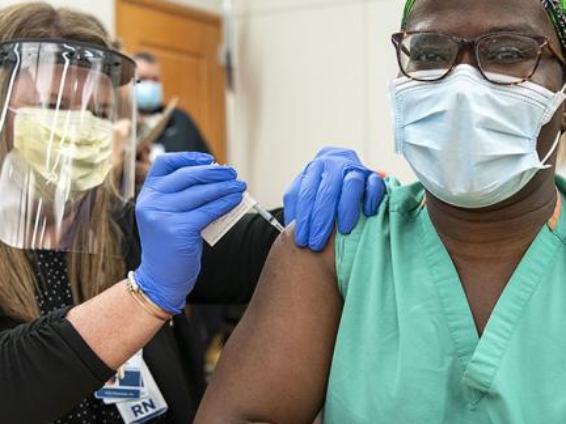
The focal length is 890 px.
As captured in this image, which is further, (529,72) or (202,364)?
(202,364)

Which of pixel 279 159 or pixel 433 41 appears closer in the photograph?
pixel 433 41

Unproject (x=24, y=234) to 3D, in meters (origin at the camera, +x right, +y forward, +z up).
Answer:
(-0.37, 1.28, -0.03)

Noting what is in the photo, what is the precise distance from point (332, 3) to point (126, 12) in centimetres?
123

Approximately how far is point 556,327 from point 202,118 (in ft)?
16.1

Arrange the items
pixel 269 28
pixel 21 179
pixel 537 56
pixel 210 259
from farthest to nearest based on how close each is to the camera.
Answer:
pixel 269 28 → pixel 210 259 → pixel 21 179 → pixel 537 56

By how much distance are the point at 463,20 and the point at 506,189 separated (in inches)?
8.0

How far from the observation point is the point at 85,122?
1.34 meters

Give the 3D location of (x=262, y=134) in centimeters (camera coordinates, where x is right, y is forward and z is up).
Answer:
(-13, 582, 51)

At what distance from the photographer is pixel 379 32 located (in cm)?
522

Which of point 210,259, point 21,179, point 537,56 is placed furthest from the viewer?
point 210,259

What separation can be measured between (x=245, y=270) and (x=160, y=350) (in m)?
0.22

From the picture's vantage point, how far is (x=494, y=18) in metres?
1.03

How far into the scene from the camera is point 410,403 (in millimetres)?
999

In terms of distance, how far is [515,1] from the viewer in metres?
1.03

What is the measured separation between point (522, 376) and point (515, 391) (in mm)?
20

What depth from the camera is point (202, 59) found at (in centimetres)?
571

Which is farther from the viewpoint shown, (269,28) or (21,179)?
(269,28)

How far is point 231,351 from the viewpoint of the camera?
3.53 ft

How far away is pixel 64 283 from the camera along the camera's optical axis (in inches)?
56.9

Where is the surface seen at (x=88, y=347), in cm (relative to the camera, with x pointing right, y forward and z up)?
(-24, 111, -17)

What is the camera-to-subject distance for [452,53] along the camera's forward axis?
1.05 meters

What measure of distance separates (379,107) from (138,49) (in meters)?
1.43
